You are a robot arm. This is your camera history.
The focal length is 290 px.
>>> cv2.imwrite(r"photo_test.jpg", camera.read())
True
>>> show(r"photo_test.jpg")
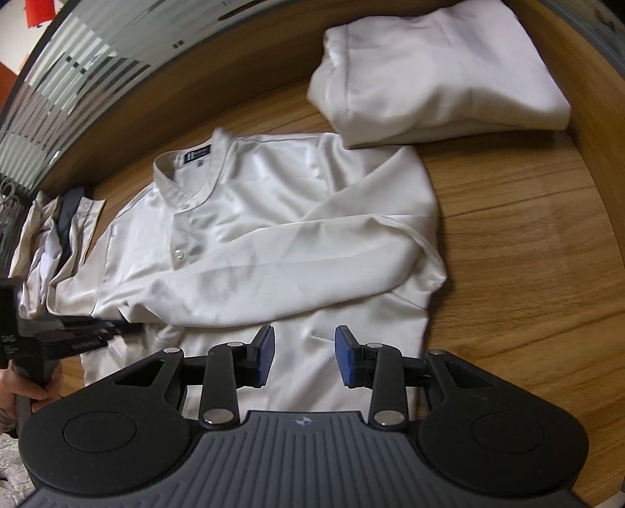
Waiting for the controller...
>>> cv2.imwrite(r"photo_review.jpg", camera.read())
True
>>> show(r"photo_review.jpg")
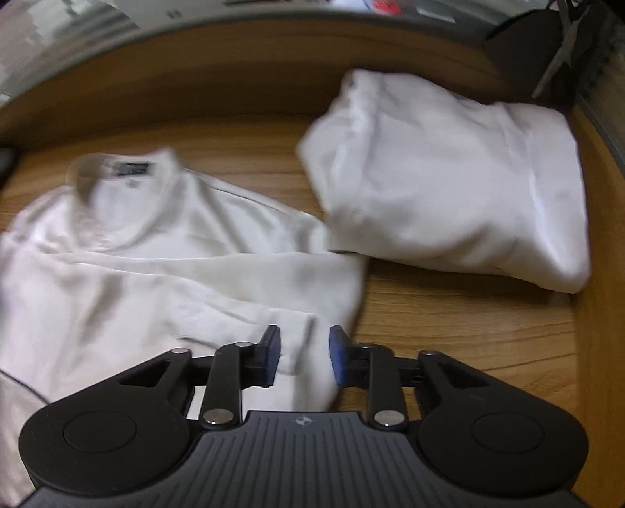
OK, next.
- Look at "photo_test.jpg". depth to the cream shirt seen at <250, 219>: 11.8 inches
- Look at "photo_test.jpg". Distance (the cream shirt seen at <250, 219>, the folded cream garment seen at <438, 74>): 9.2 inches
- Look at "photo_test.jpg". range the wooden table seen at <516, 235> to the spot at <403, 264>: 4.2 inches
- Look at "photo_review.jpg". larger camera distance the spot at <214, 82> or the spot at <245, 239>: the spot at <214, 82>
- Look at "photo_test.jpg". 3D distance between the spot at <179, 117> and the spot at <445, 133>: 15.9 inches
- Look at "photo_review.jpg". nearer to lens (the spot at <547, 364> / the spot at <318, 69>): the spot at <547, 364>
